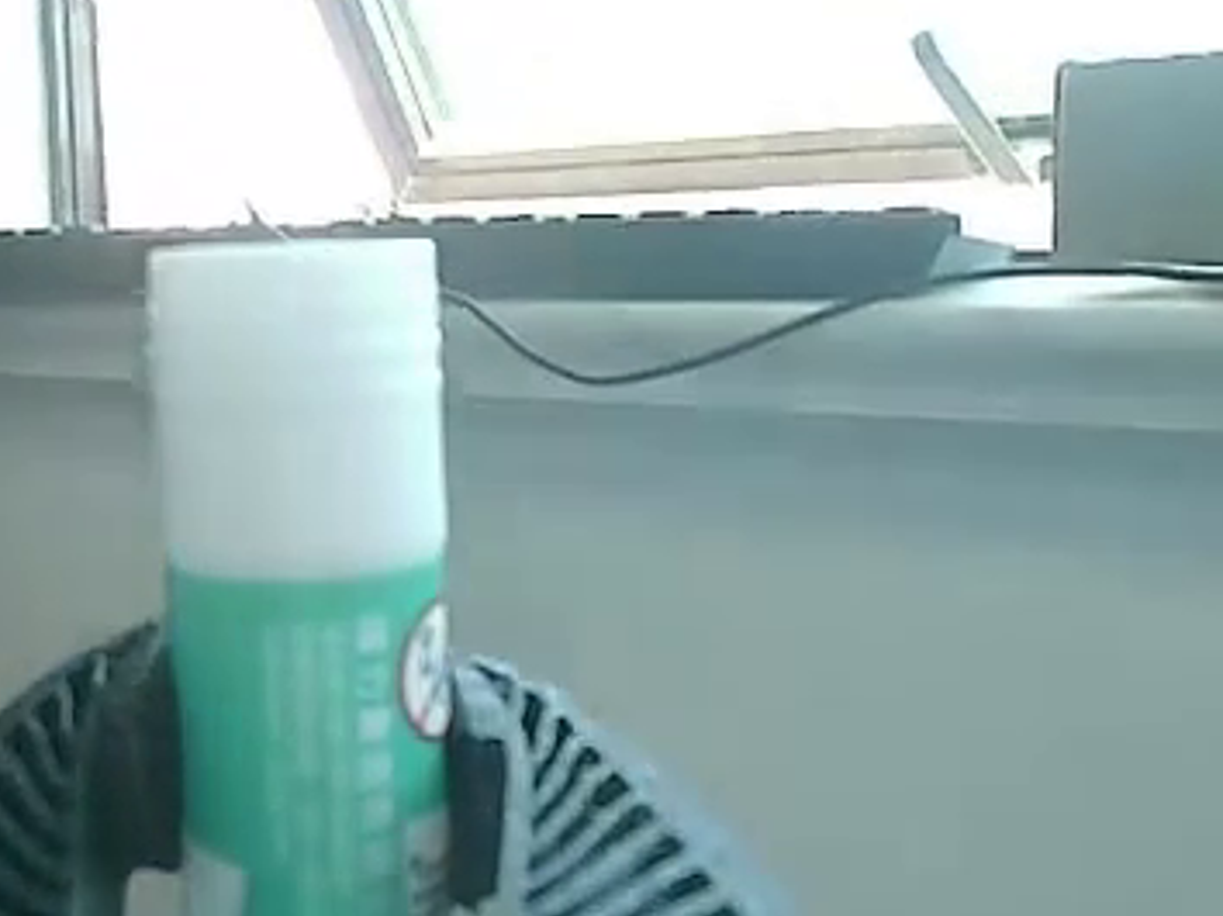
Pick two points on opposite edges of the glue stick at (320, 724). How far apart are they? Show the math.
Real span ≈ 2.0 cm
Edges: (182, 729), (447, 721)
Apparent span = sqrt((447 - 182)^2 + (729 - 721)^2) = 265 px
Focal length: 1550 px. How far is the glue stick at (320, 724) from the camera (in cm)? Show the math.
Depth = focal length * real span / apparent span = 1550 * 2.0 / 265 = 11.7 cm
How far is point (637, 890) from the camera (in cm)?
9.6
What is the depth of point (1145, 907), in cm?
41.1
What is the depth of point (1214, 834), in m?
0.400
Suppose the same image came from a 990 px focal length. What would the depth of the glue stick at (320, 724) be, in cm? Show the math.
Depth = focal length * real span / apparent span = 990 * 2.0 / 265 = 7.5 cm
